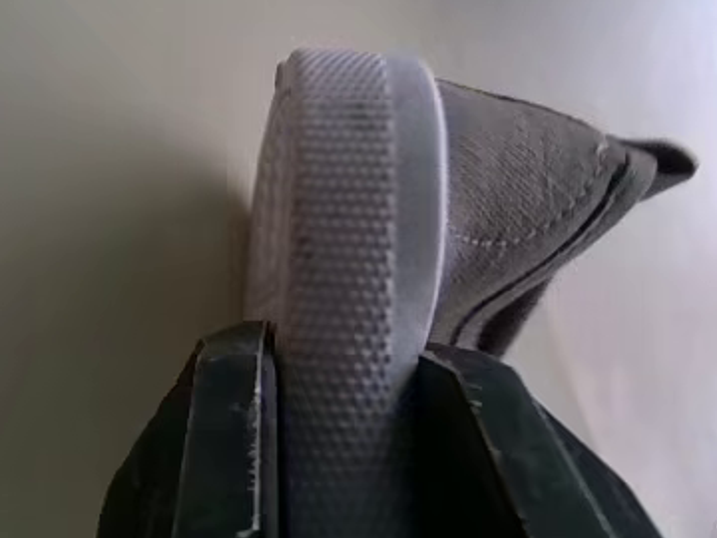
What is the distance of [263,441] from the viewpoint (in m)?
0.070

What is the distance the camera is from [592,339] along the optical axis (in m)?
0.196

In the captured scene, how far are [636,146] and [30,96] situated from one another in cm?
9.6

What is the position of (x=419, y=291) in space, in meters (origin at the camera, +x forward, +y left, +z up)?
(0.090, -0.007, -0.003)

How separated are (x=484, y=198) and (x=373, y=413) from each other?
39 millimetres

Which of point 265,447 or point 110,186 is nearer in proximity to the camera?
point 265,447

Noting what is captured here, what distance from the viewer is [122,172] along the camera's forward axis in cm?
10.2

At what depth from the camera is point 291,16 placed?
12.5 cm

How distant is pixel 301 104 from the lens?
3.86 inches

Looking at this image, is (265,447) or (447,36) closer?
(265,447)

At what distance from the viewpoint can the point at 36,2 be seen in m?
0.100

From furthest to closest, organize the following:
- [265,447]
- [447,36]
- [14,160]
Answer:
[447,36], [14,160], [265,447]

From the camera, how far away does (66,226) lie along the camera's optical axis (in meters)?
0.098

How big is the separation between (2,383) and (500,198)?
6.9cm

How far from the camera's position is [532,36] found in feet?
0.610

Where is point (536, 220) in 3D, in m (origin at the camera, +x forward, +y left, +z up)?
(0.114, -0.025, 0.007)

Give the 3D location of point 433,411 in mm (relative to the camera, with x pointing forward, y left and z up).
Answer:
(81, -8, -15)

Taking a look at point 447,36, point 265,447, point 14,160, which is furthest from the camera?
point 447,36

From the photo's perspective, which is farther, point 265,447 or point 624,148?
point 624,148

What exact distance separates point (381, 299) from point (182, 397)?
0.97 inches

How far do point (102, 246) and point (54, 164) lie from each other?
0.012 meters

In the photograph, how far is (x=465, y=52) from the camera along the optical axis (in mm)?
166

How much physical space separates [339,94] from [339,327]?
3.0 centimetres
